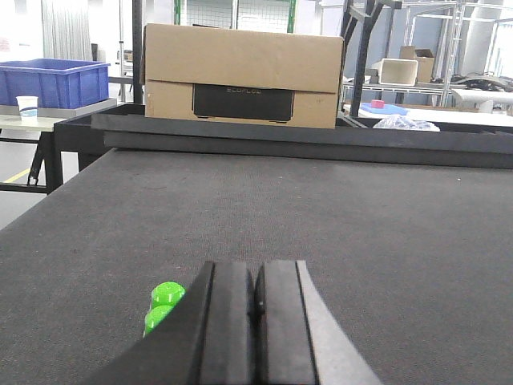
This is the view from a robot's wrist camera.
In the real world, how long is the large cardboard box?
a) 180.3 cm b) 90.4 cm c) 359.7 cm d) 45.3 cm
d) 45.3 cm
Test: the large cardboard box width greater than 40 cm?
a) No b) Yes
a) No
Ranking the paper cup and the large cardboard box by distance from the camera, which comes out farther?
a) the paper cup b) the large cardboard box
a) the paper cup
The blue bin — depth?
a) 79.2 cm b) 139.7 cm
b) 139.7 cm
